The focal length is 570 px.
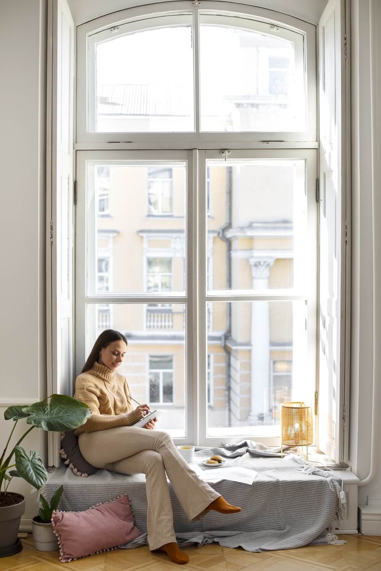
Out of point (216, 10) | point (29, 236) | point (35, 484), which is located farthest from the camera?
point (216, 10)

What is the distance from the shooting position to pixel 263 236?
357 cm

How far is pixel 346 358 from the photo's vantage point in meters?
3.12

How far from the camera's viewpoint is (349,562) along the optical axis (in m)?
2.65

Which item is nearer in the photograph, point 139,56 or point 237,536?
point 237,536

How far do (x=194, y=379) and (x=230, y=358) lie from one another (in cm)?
26

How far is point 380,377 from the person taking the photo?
302 centimetres

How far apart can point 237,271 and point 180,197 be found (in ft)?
1.90

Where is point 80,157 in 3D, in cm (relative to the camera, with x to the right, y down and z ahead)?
(-68, -79, 352)

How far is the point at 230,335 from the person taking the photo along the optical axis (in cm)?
355

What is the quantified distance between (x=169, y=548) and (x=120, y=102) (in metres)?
2.55

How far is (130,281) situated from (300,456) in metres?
1.44

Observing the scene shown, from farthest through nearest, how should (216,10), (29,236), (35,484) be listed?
(216,10)
(29,236)
(35,484)

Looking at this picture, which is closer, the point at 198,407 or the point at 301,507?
the point at 301,507

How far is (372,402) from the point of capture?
304 cm

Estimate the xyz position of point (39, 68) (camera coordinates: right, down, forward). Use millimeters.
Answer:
(-790, -1137, 3000)

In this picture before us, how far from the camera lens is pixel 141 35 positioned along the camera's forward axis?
3619 millimetres

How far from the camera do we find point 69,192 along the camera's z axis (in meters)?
3.41

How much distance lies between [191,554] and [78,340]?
141 centimetres

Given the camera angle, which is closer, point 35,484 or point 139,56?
point 35,484

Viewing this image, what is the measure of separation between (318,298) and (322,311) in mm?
114

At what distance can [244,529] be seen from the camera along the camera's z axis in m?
2.94

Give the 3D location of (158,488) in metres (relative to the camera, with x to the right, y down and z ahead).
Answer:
(-0.16, 0.99, 2.80)
